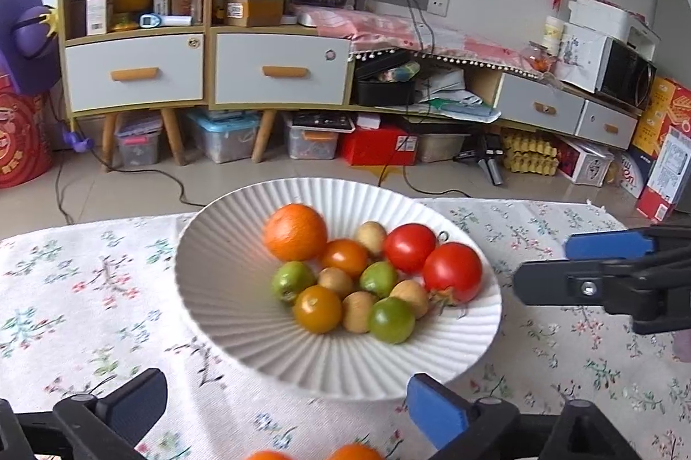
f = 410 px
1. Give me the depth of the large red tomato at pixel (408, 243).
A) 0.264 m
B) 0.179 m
A
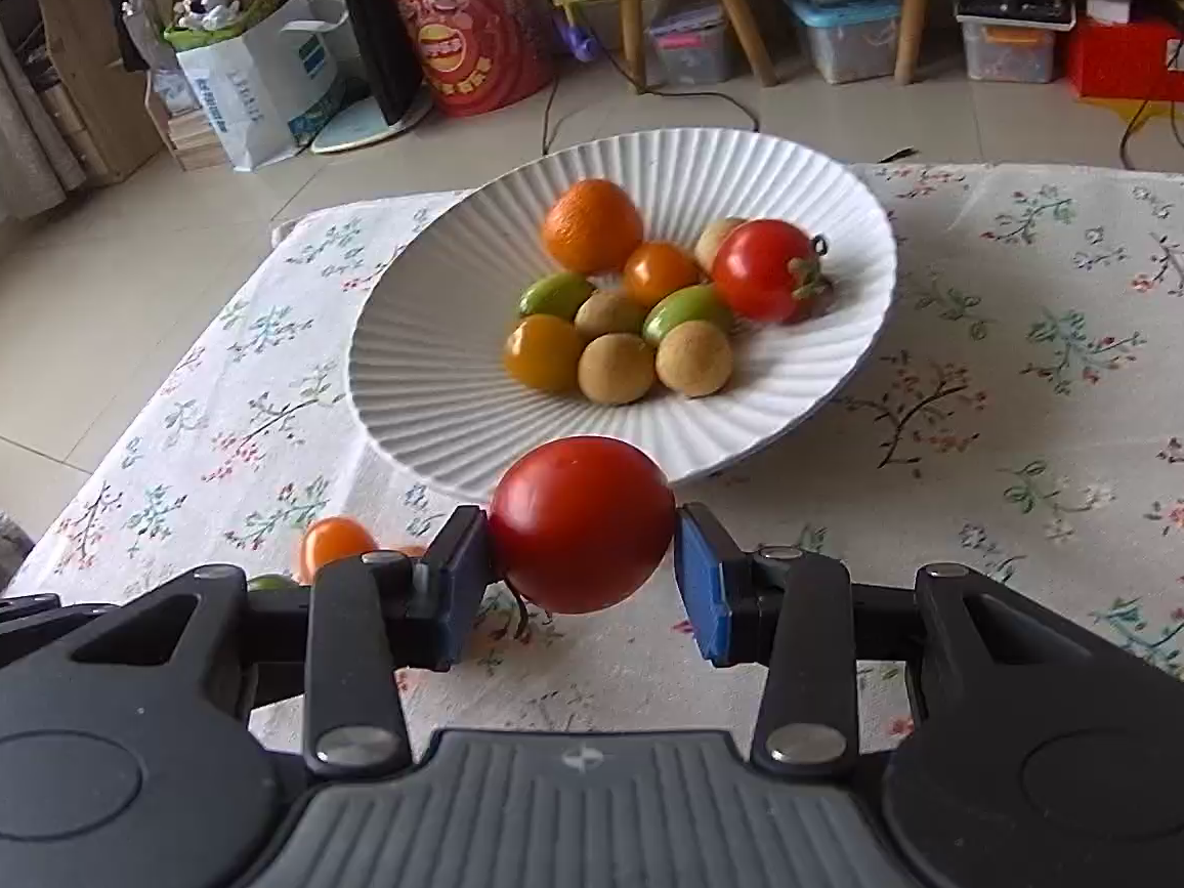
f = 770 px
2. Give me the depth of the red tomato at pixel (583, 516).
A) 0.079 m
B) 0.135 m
B
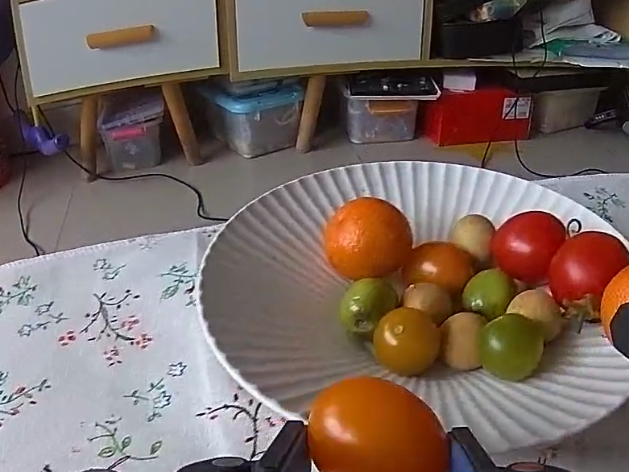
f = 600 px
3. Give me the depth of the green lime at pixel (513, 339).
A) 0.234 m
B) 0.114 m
A
